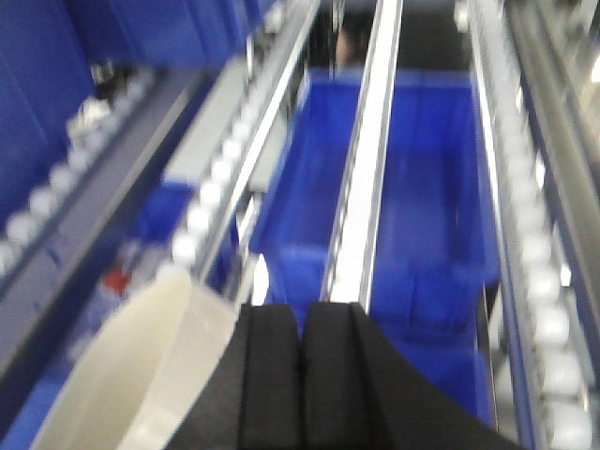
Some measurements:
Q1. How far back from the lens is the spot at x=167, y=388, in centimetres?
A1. I'd estimate 23.3 cm.

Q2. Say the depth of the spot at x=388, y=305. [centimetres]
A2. I'd estimate 81.0 cm.

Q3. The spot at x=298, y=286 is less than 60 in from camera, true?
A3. Yes.

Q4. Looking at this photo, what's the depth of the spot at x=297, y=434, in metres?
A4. Roughly 0.076 m from the viewpoint.

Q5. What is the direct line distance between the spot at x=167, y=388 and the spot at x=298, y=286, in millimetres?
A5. Around 566 mm, point to point.

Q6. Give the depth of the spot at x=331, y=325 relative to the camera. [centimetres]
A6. The depth is 10.2 cm.

